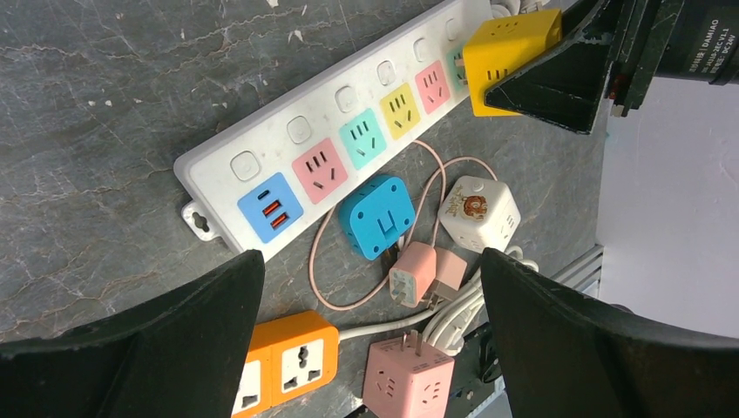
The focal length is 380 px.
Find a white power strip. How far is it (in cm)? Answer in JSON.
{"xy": [267, 174], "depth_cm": 22.9}
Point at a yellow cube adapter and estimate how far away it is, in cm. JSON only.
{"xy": [509, 41], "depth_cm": 26.1}
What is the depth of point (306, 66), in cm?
26.6
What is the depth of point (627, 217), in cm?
69.1
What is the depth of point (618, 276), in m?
0.727
